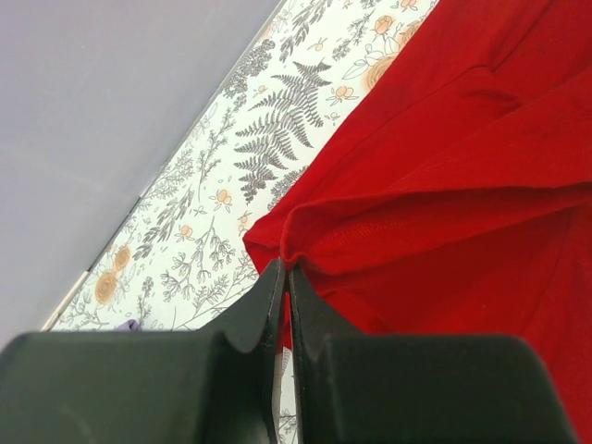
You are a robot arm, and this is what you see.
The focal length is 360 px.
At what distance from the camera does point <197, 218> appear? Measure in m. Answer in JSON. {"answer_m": 0.385}
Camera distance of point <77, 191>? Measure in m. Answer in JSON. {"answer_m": 0.423}
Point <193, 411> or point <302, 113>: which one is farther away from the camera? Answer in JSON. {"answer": "point <302, 113>"}
